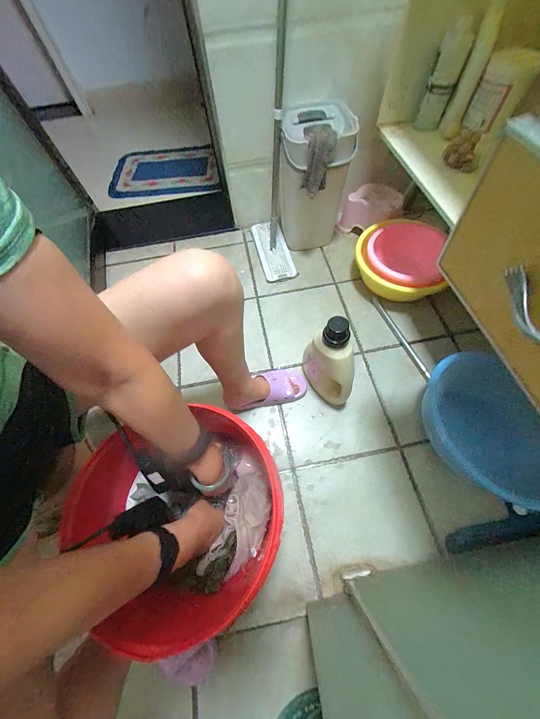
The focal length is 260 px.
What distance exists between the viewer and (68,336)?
21.0 centimetres

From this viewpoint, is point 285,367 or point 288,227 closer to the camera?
point 285,367

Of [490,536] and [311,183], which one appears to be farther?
[311,183]

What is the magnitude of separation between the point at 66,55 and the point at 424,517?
2.708 m

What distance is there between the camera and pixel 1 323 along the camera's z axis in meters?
0.193

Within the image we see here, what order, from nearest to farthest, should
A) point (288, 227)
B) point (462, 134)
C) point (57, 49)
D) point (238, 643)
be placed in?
point (238, 643) → point (462, 134) → point (288, 227) → point (57, 49)

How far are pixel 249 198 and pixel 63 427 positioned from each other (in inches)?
38.27

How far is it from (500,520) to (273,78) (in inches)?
49.36

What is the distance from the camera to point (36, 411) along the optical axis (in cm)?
44.9

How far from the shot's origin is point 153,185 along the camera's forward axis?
4.241ft

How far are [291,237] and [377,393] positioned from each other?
707 millimetres

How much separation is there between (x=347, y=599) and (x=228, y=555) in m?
0.322

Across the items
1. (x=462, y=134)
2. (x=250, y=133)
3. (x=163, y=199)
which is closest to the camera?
(x=462, y=134)

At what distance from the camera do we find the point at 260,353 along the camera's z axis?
2.827ft

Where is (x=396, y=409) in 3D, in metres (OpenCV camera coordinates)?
(0.371, 0.146, 0.751)

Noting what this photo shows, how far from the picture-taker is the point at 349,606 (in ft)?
1.767

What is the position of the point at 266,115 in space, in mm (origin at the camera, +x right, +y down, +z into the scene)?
(-10, -706, 740)

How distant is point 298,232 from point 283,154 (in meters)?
0.271

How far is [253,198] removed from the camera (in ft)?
3.271

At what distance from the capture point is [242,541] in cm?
45.0

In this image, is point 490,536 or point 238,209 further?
point 238,209

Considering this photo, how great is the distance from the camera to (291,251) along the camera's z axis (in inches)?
41.68

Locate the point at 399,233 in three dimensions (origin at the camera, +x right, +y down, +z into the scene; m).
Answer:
(0.489, -0.477, 0.971)
